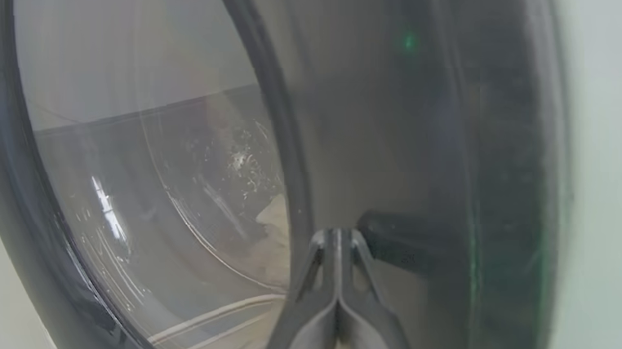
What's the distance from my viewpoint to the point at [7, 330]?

Approx. 612 millimeters

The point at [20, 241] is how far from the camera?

Approx. 312 millimeters

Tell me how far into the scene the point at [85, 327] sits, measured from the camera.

Approx. 297 millimeters

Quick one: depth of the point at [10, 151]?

Approx. 302 millimeters

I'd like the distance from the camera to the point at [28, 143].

Approx. 306 millimeters

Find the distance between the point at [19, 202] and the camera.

Approx. 308 millimeters

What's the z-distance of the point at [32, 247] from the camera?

Approx. 311 millimeters

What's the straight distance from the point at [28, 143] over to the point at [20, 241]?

Approx. 77 millimeters

